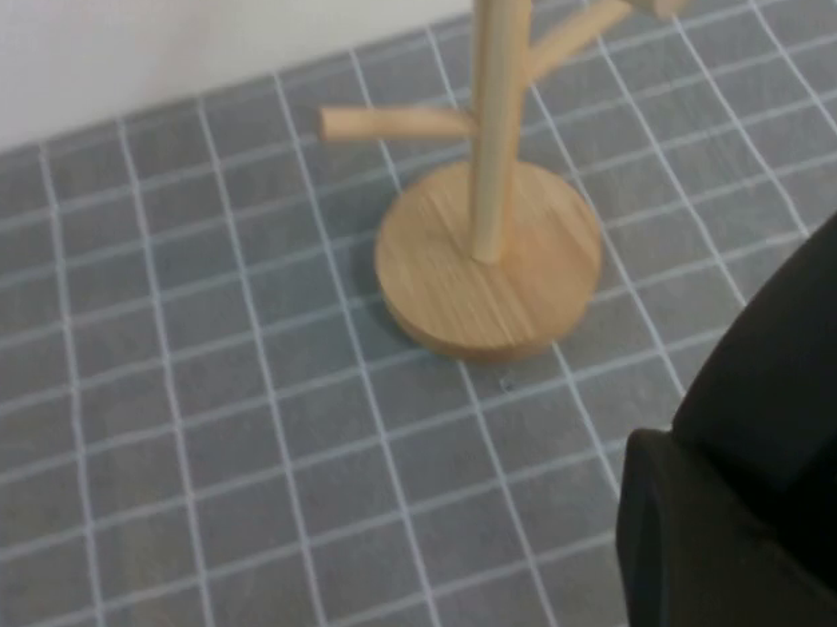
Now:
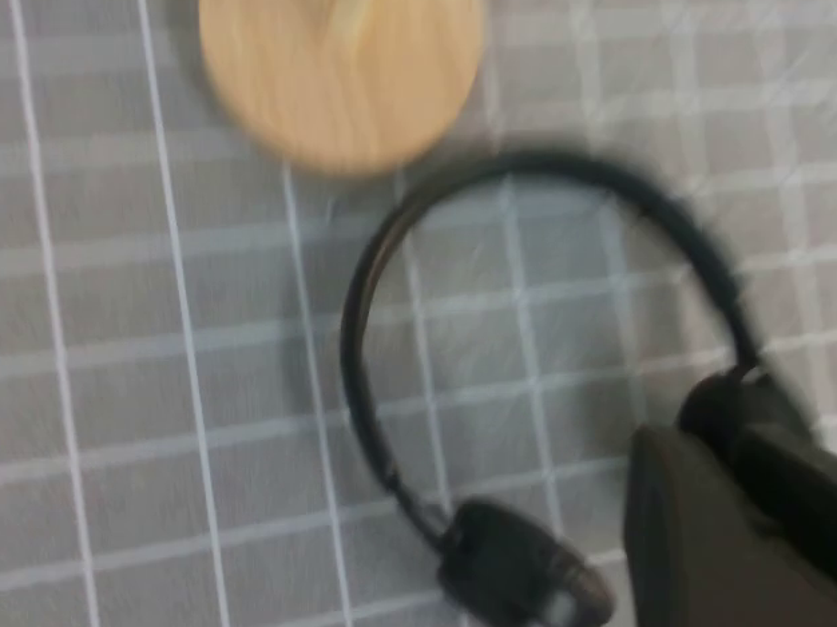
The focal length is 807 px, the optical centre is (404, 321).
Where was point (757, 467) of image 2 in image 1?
on the gripper
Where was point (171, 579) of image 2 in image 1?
out of view
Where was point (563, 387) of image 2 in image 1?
hidden
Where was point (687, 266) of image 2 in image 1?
out of view
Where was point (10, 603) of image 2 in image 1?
out of view
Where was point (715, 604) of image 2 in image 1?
on the gripper
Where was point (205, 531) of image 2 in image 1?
out of view
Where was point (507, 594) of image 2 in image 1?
out of view
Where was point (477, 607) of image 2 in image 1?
out of view
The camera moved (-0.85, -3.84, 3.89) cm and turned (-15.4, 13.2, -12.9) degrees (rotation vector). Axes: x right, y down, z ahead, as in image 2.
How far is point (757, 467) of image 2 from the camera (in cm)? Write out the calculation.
Same point in image 1: it moves with the camera, so can't triangulate
Depth by eye ≈ 10.1 cm
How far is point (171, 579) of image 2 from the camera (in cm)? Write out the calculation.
Same point in image 1: out of view, so can't triangulate
Depth by eye ≈ 32.4 cm
